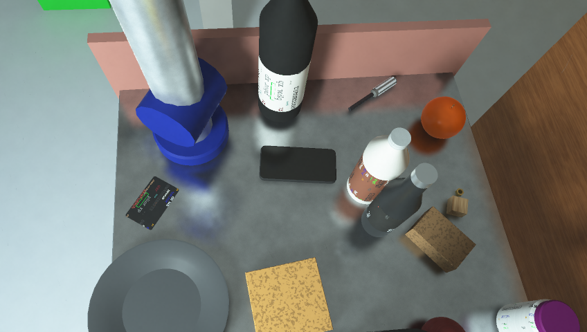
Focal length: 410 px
(1) What's the depth to the bottle at pixel (379, 165)?
A) 1349 mm
B) 2952 mm
C) 282 mm
D) 616 mm
Solution: D
(2) What depth would a depth sensor at the camera report for the block at pixel (457, 206)?
A) 437 mm
B) 257 mm
C) 1261 mm
D) 742 mm
Solution: D
(3) Find the difference in distance from the camera, the phone at pixel (297, 164) versus pixel (135, 300).
A) 73 mm
B) 47 mm
C) 114 mm
D) 30 mm
Solution: C
(4) The screwdriver at pixel (376, 91) — depth?
A) 238 mm
B) 445 mm
C) 833 mm
D) 1559 mm
Solution: C
(5) Can you measure the screwdriver at pixel (376, 91) to the phone at pixel (297, 164)?
A) 139 mm
B) 231 mm
Solution: B
(6) What's the depth of pixel (309, 83) in this frame?
A) 847 mm
B) 1774 mm
Solution: A
(7) How far into the scene is pixel (459, 85), counting from the camera?
A) 2039 mm
B) 1348 mm
Solution: A
(8) Who's closer to the camera, pixel (201, 10) or pixel (280, 94)?
A) pixel (201, 10)
B) pixel (280, 94)
Solution: B
